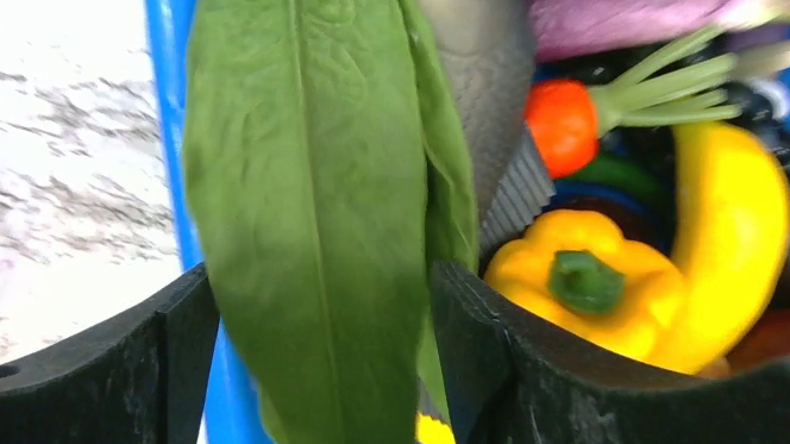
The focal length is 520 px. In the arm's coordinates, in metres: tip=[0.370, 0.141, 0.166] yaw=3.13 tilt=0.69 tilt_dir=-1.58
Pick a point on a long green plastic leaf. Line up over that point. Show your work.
Long green plastic leaf: at (303, 143)
Going straight down, the gripper lands at: (327, 270)
Offset right in the picture ≈ -0.005 m
Offset up in the picture ≈ 0.037 m
Picture right, in the arm's axes = (cos(yaw), sin(yaw)) = (cos(3.13), sin(3.13)) = (-1.000, 0.012)
Picture up, in the arm's axes = (-sin(yaw), cos(yaw)) = (-0.012, -1.000)
Move = offset right × picture right + offset up × picture up = -0.005 × (-1.000, 0.012) + 0.037 × (-0.012, -1.000) = (0.005, -0.037) m
New position = tip + move = (0.370, 0.141) + (0.005, -0.037) = (0.375, 0.104) m
Distance to move = √(0.005² + (-0.037)²) = 0.037 m
Lined up before the move (within 0.02 m)? 0.037 ≥ 0.02, so no
